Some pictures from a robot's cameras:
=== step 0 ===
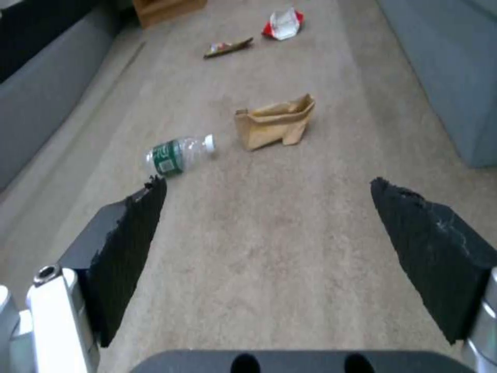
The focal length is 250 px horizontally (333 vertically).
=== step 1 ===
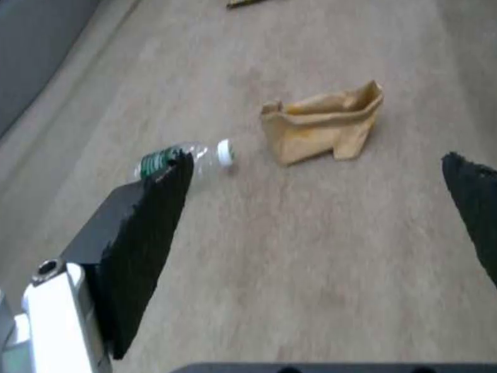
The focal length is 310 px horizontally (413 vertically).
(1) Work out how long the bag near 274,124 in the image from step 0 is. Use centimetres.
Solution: 17
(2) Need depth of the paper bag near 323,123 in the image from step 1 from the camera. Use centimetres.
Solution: 47
